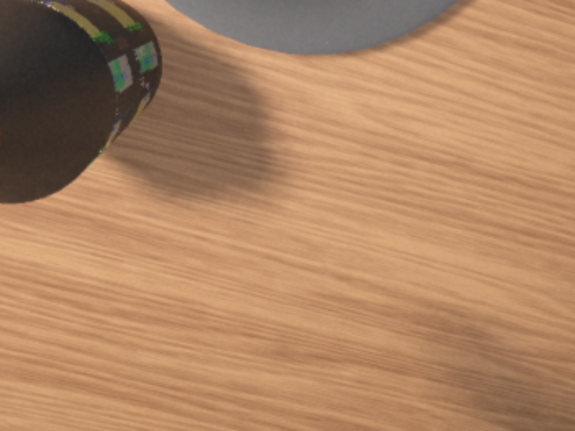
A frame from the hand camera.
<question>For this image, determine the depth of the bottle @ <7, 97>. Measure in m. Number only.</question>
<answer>0.186</answer>
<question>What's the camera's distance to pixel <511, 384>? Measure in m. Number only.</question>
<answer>0.397</answer>
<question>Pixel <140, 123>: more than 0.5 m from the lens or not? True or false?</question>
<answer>False.</answer>
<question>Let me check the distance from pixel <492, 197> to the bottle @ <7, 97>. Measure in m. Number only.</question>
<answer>0.255</answer>
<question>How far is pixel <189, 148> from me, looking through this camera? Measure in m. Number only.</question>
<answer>0.346</answer>
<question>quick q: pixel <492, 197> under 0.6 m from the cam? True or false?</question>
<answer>True.</answer>
